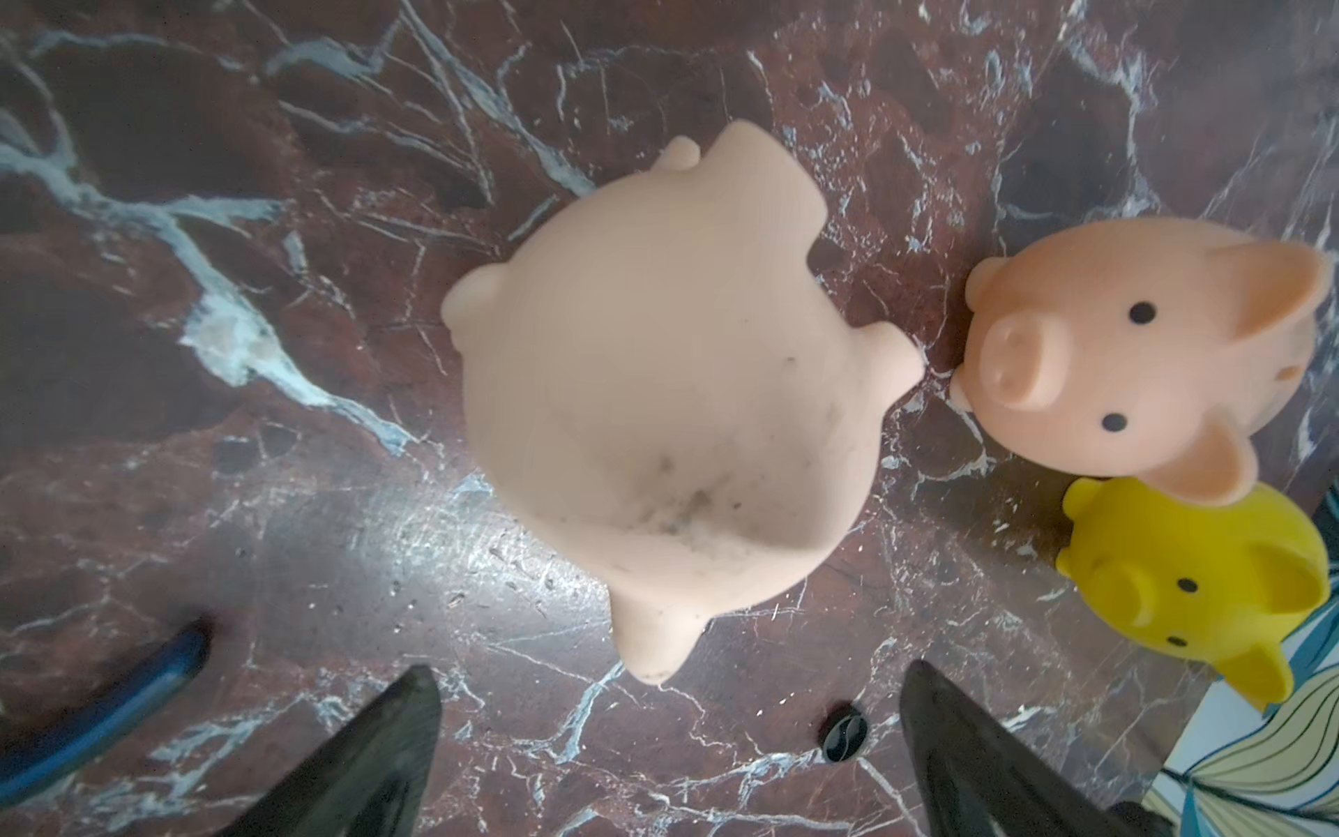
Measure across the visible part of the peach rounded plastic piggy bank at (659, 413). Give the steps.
True span ≈ 8.0 cm
Endpoints: (514, 512), (828, 299)
Span in the image = √((828 − 514)² + (512 − 299)²) = 379 px
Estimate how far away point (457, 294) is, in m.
0.109
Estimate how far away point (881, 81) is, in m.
0.194
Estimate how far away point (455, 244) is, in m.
0.153
